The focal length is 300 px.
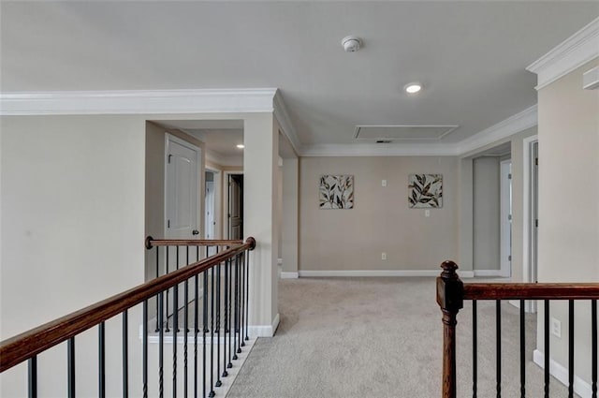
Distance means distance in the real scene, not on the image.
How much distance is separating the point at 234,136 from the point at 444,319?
150 inches

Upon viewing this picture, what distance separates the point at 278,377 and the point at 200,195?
256cm

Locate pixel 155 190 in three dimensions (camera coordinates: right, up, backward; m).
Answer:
(-1.44, 0.08, -3.01)

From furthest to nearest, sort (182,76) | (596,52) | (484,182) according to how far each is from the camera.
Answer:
1. (484,182)
2. (182,76)
3. (596,52)

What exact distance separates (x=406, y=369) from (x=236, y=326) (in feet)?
4.32

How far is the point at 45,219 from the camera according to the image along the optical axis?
9.33 feet

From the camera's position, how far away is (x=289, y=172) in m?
5.08

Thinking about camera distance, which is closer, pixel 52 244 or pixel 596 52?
pixel 596 52

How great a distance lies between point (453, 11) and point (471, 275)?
437 centimetres

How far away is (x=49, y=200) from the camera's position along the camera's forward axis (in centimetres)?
285

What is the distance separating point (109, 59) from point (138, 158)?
3.09ft

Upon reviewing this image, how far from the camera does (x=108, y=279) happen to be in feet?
9.30

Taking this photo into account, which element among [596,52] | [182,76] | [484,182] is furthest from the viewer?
[484,182]

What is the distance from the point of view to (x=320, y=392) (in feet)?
6.22

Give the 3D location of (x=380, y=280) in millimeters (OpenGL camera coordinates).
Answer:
(1262, -1270, -4664)

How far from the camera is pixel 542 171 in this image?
218cm

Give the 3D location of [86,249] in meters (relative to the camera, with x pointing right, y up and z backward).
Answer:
(-2.02, -0.48, -2.84)

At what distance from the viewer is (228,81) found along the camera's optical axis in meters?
2.52

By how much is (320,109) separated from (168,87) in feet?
4.88

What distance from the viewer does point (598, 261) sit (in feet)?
5.87

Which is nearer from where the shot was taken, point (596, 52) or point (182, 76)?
point (596, 52)

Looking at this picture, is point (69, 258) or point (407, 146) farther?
point (407, 146)

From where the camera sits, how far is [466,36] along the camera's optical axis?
1823 mm
